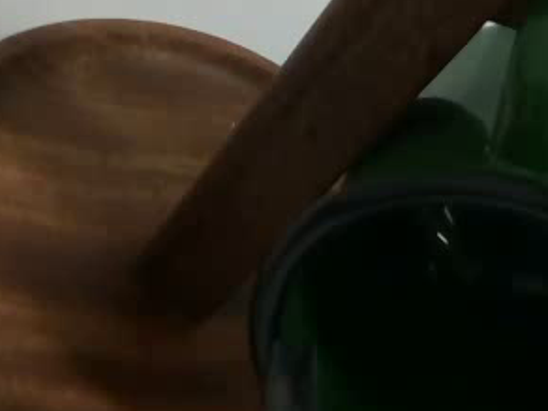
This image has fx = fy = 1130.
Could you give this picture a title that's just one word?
Woodenware
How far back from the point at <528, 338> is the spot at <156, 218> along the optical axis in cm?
4.3 centimeters.
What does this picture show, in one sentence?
A dim close-up shows a round brown wooden surface, a dark brown bar slanting across it, and some dark green objects on the right, one with a rounded black rim.
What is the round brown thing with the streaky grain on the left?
It looks like a round wooden plate or tray.
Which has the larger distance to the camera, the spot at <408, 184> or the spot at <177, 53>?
The spot at <177, 53>.
